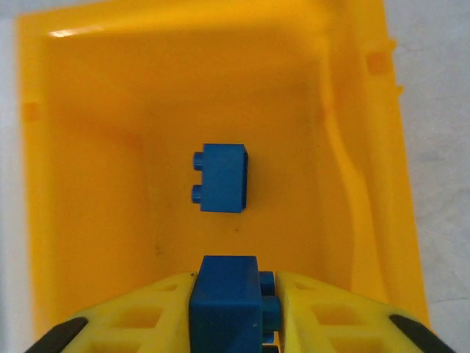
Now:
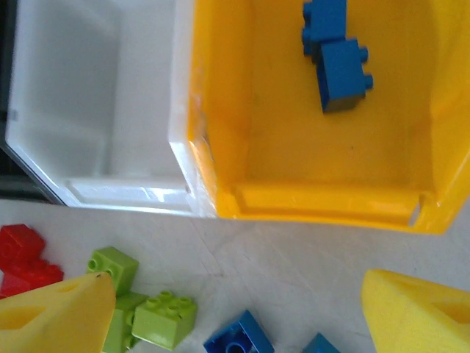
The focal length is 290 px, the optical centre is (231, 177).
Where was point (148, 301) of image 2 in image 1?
out of view
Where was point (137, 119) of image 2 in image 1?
[12, 275]
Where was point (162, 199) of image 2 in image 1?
out of view
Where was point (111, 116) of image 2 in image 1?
out of view
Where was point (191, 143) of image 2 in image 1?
out of view
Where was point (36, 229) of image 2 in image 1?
out of view
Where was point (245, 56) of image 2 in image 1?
[137, 208]
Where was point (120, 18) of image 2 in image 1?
out of view
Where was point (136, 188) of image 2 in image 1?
out of view
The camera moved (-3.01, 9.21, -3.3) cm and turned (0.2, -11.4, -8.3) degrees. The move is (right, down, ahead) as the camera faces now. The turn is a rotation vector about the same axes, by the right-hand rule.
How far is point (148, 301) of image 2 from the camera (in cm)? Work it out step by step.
In image 1: out of view, so can't triangulate
Estimated depth: about 19.6 cm
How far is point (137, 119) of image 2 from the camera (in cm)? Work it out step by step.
In image 1: (12, 275)
Lens distortion: small
With the camera's turn undone = (12, 275) rotated by (-0.2, 11.4, 8.3) degrees = (81, 240)
Shift in y = 240 - 119 = 121 px
Pixels from centre = 240 - 177 = 63 px
Depth = (focal length * move down - pixels from centre * move ahead) / shift = (290 * 9.21 - 63 * (-3.3)) / 121 = (2670.9 - (-207.9)) / 121 = 2878.8 / 121 = 23.8 cm
